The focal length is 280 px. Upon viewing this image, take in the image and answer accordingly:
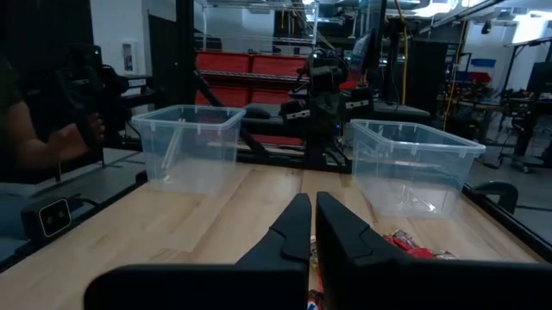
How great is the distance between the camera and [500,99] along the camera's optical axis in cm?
428.7

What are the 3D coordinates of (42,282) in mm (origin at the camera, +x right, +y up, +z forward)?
(-272, -145, 321)

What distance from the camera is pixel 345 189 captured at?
65.2 cm

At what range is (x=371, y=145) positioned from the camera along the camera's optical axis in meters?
0.567

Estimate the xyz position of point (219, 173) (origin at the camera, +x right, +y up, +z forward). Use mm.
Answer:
(-116, -33, 553)

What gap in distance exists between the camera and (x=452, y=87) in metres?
4.419

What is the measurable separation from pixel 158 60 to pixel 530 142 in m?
5.191

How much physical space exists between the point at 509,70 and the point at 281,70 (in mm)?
4330

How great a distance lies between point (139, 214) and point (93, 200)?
0.102 meters

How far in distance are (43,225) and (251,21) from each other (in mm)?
4723

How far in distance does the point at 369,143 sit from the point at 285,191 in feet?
0.672

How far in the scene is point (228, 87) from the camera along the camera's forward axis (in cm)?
271.1

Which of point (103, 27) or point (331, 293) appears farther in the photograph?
point (103, 27)

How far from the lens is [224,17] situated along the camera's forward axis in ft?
14.802

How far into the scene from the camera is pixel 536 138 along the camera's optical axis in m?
3.904

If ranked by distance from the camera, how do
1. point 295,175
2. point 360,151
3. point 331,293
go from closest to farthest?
point 331,293
point 360,151
point 295,175

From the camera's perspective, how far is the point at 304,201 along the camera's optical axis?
0.316 feet

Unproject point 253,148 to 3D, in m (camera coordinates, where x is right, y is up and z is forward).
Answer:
(-0.070, 0.022, 0.777)

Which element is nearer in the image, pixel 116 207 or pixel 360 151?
pixel 116 207

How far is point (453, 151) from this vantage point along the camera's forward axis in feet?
1.539

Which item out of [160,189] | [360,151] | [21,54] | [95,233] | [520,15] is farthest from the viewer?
[520,15]

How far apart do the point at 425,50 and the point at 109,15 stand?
163.45 inches

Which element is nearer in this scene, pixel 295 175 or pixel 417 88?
pixel 295 175
